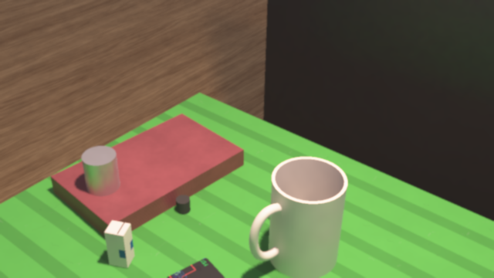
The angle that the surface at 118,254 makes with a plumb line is 0°.
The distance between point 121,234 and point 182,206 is 11 cm.
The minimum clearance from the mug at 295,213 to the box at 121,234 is 14 cm.
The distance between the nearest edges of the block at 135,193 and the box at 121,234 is 2 cm.
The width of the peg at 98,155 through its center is 4 cm.
